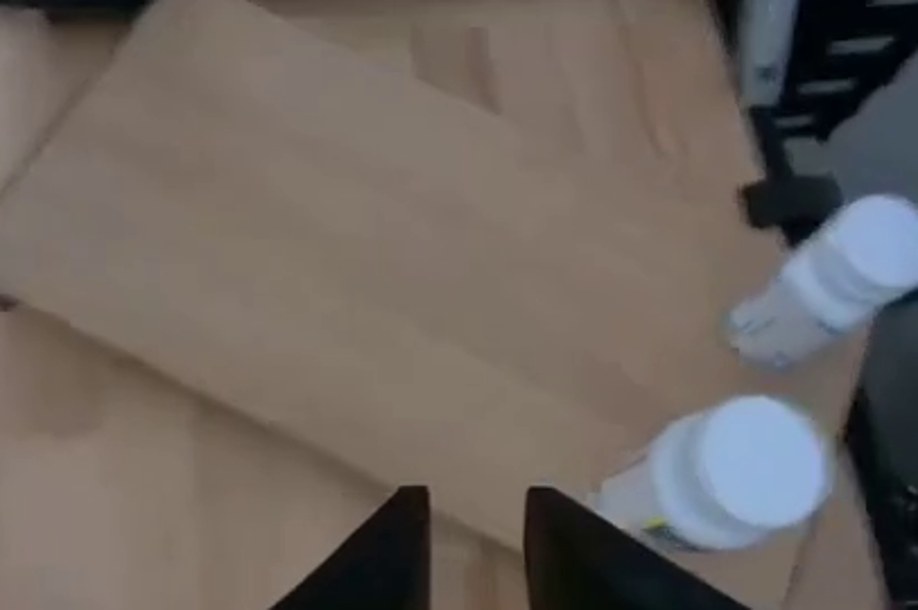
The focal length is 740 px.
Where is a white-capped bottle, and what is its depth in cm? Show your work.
Pixel: (873, 254)
Edge pixels: (805, 243), (859, 324)
Apparent size = √((859 - 805)² + (324 - 243)²) = 97 px
Actual size ≈ 3.8 cm
Depth = focal length · actual size / apparent size = 740 · 3.8 / 97 = 29.0 cm
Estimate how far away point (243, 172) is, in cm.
35.6
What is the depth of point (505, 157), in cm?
36.9
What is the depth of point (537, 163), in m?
0.37
